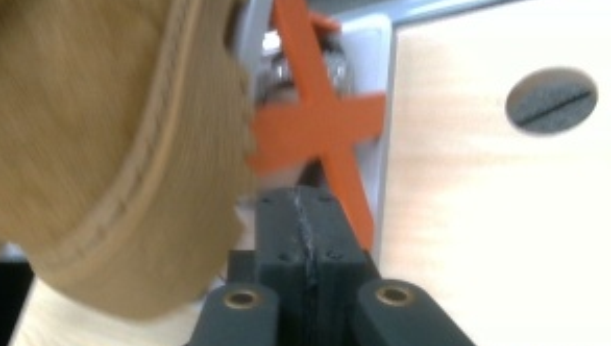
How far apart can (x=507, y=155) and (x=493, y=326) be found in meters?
0.11

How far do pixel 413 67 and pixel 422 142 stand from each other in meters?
0.07

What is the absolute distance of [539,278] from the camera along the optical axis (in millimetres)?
272

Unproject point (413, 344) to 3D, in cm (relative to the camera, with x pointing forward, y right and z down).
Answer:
(6.1, 1.4, 2.3)

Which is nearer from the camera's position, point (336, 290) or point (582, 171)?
point (336, 290)

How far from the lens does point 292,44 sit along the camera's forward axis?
0.824 feet

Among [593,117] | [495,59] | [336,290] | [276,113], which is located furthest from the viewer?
[495,59]

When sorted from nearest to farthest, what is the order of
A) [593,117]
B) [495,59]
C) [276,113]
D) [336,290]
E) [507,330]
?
[336,290] < [276,113] < [507,330] < [593,117] < [495,59]

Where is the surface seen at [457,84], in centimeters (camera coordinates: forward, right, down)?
(35.4, 11.1, -6.5)

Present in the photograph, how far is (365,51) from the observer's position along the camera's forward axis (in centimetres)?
39.8

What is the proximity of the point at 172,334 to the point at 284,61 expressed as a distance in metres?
0.28

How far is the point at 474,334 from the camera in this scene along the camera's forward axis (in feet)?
0.91

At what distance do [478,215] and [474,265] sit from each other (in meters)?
0.03

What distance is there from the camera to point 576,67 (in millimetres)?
314

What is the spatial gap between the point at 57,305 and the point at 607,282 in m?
0.54

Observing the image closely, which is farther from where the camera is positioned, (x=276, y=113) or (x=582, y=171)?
(x=582, y=171)

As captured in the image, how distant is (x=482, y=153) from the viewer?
32.1 centimetres

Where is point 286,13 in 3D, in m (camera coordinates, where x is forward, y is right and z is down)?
(0.249, -0.011, -0.086)

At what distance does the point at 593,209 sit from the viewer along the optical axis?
273 mm

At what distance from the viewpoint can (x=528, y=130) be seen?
12.35 inches

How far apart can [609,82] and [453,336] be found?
296 mm

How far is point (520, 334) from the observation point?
264 millimetres

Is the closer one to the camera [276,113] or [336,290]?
[336,290]
